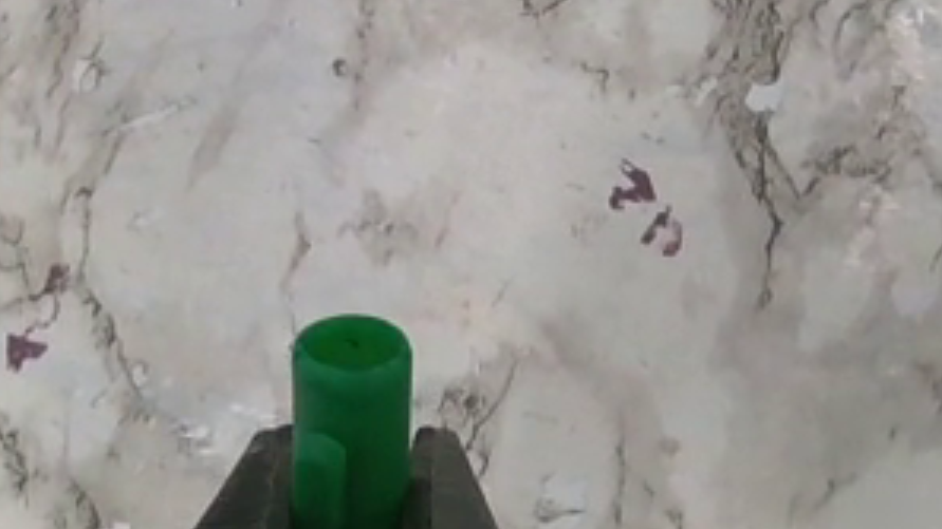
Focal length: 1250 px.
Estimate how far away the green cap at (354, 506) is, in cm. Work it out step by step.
Real size ≈ 1.0 cm
Endpoints: (294, 506), (405, 507)
Size in pixels = sqrt((405 - 294)^2 + (507 - 506)^2) = 111 px
Depth = focal length * real size / size in pixels = 1250 * 1.0 / 111 = 11.3 cm
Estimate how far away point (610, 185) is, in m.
0.263
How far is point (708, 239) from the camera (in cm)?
26.0
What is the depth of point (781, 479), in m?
0.256
